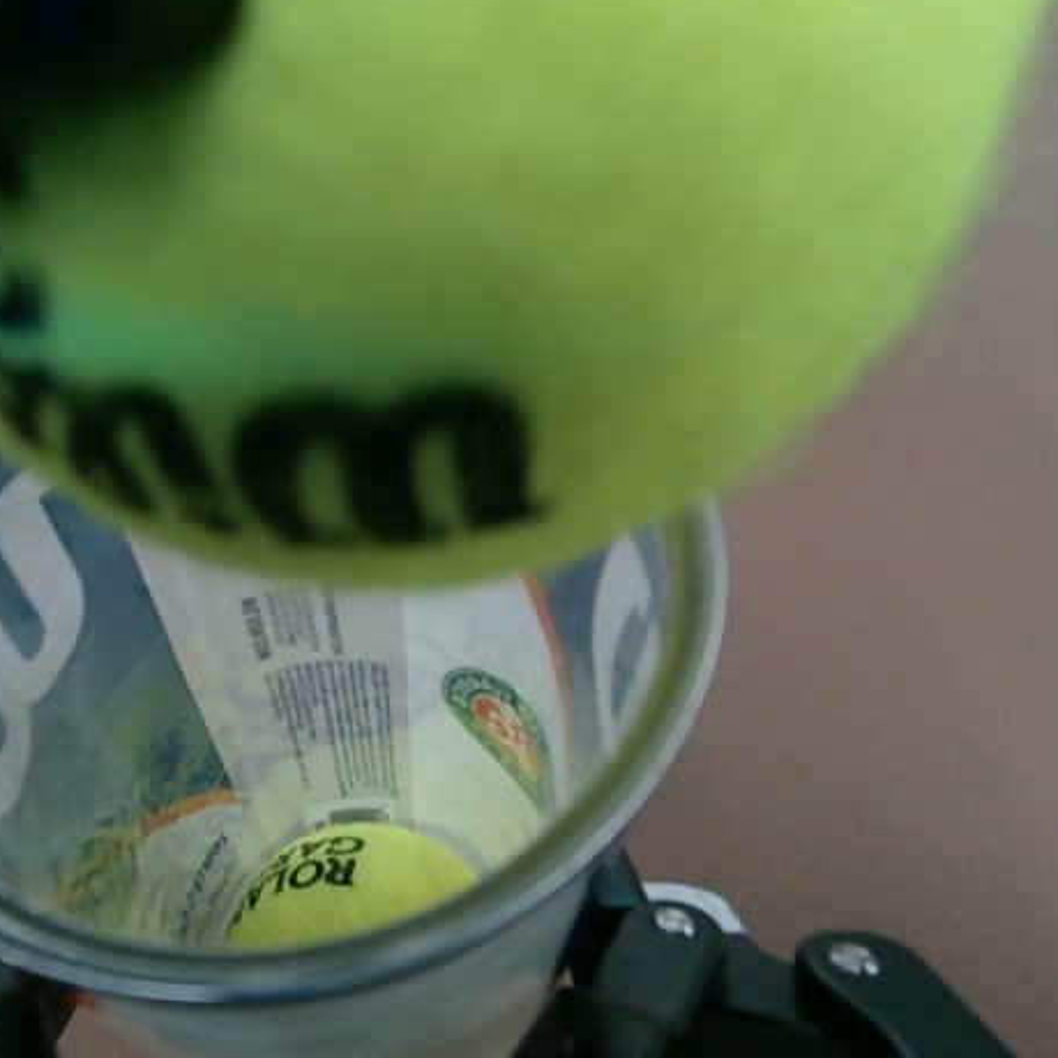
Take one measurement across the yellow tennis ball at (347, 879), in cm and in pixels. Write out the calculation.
Real span ~ 4.3 cm
Edges: (236, 911), (447, 851)
Span in the image = sqrt((447 - 236)**2 + (911 - 851)**2) = 219 px
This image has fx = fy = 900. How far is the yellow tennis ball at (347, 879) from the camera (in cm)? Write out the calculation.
Depth = focal length * real span / span in the image = 900 * 4.3 / 219 = 17.7 cm
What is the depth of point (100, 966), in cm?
8.0
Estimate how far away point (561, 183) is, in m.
0.066
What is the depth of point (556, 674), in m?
0.154
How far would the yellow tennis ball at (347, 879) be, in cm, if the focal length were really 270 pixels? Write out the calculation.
Depth = focal length * real span / span in the image = 270 * 4.3 / 219 = 5.3 cm
